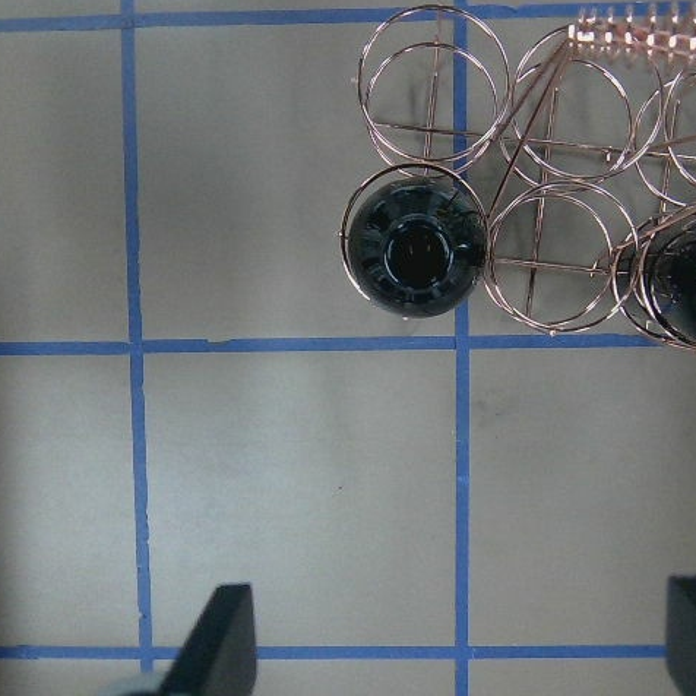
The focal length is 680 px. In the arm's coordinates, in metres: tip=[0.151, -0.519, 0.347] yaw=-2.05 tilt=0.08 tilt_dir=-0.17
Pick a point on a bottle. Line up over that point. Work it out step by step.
Bottle: at (417, 239)
Spot straight below the gripper: (435, 417)
Error right in the image ≈ -0.008 m
Error up in the image ≈ 0.096 m
Image right, in the arm's axes = (cos(yaw), sin(yaw)) = (cos(-2.05), sin(-2.05)) = (-0.461, -0.887)
Image up, in the arm's axes = (-sin(yaw), cos(yaw)) = (0.887, -0.461)
Move = error right × image right + error up × image up = -0.008 × (-0.461, -0.887) + 0.096 × (0.887, -0.461) = (0.089, -0.037) m
Target = tip + move = (0.151, -0.519) + (0.089, -0.037) = (0.240, -0.556) m
Length of the move = √(0.089² + (-0.037)²) = 0.096 m
Lined up before the move (within 0.02 m)? 0.096 ≥ 0.02, so no
